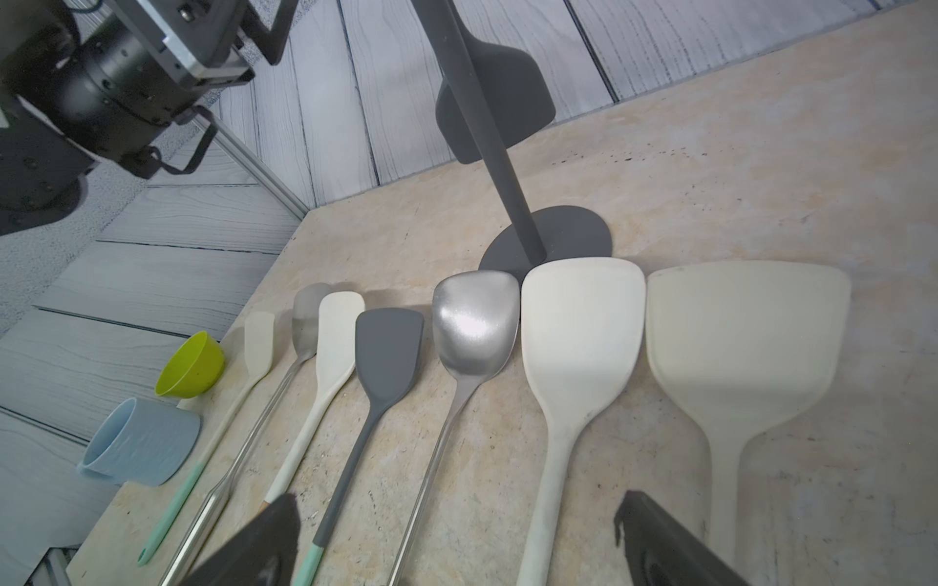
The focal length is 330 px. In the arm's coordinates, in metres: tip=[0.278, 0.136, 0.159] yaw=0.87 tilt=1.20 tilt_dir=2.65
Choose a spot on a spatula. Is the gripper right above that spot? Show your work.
Spatula: pixel (581, 296)
Going straight down, the gripper lands at: (582, 552)
Offset right in the picture ~ 0.039 m
Offset up in the picture ~ 0.138 m
Picture right, in the arm's axes = (cos(yaw), sin(yaw)) = (cos(0.87), sin(0.87)) = (0.645, 0.764)
Picture up, in the arm's axes = (-sin(yaw), cos(yaw)) = (-0.764, 0.645)
Move = offset right * picture right + offset up * picture up = 0.039 * (0.645, 0.764) + 0.138 * (-0.764, 0.645) = (-0.080, 0.119) m
Goal = tip + move = (0.278, 0.136) + (-0.080, 0.119) = (0.198, 0.255) m
Length of the move = sqrt((-0.080)**2 + 0.119**2) = 0.143 m
Lined up (within 0.02 m)? 0.143 >= 0.02, so no
